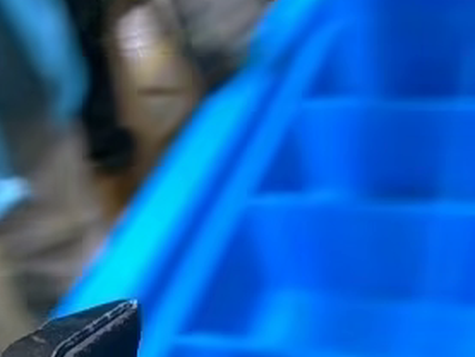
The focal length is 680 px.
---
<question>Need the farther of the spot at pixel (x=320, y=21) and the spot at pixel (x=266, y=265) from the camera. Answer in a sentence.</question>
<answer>That's the spot at pixel (x=320, y=21).</answer>
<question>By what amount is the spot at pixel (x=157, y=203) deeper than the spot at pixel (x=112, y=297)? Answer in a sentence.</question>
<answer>The spot at pixel (x=157, y=203) sits 26 millimetres further back.</answer>
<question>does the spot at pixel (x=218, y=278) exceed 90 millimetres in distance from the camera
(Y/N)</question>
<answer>Y</answer>
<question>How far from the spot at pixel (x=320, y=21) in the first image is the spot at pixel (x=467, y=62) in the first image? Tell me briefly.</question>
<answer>About 55 millimetres, straight-line.</answer>
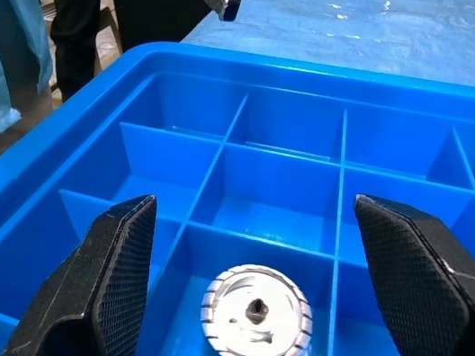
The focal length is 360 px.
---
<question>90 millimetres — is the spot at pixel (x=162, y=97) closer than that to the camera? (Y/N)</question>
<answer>N</answer>
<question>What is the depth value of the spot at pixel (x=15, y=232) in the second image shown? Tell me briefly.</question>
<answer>Roughly 117 millimetres.</answer>
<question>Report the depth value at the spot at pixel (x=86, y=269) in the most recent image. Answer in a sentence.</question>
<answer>It's about 66 millimetres away.</answer>
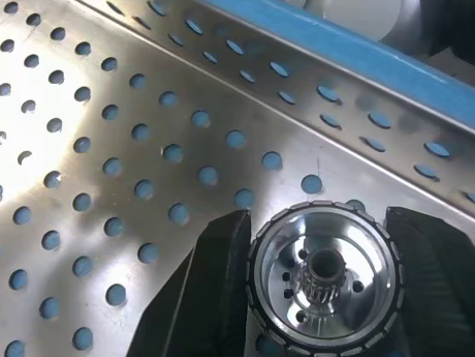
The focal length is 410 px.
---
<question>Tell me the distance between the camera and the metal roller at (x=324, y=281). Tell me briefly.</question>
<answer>Maybe 90 millimetres.</answer>
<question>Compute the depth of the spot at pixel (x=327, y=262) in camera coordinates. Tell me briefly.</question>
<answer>93 millimetres, roughly.</answer>
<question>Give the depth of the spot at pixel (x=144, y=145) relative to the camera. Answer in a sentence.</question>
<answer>The camera is 139 millimetres from the spot at pixel (x=144, y=145).</answer>
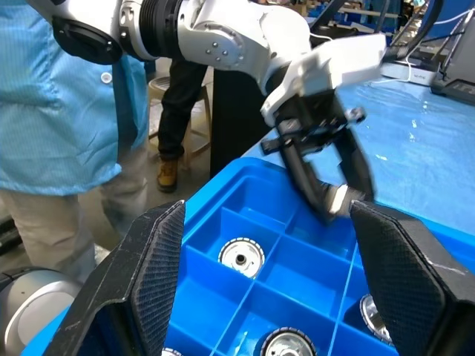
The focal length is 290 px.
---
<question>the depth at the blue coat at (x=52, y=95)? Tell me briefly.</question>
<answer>Around 421 millimetres.</answer>
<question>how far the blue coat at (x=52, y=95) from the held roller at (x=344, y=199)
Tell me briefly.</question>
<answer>Approximately 424 millimetres.</answer>
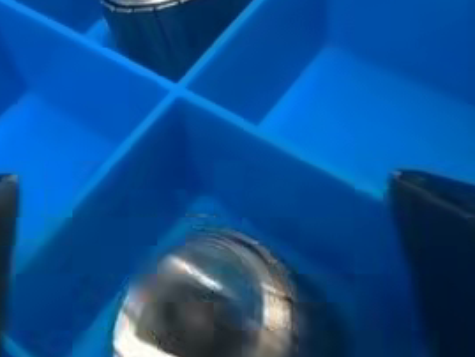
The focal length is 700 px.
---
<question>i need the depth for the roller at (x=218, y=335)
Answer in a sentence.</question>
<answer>It's 110 millimetres away.</answer>
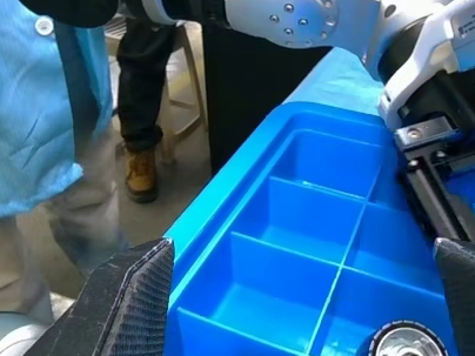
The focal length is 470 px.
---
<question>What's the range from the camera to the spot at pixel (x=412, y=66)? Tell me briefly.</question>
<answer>207 millimetres from the camera.</answer>
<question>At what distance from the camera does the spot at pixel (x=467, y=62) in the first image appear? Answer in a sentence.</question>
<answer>It's about 238 millimetres away.</answer>
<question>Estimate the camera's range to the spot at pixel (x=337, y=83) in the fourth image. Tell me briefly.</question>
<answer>Somewhere near 175 millimetres.</answer>
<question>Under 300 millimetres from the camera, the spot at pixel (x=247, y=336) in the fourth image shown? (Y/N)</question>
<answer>Y</answer>
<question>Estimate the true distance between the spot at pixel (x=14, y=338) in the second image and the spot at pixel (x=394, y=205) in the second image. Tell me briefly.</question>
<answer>Approximately 86 millimetres.</answer>
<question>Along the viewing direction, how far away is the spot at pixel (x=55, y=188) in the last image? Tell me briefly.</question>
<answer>Depth: 590 millimetres.</answer>
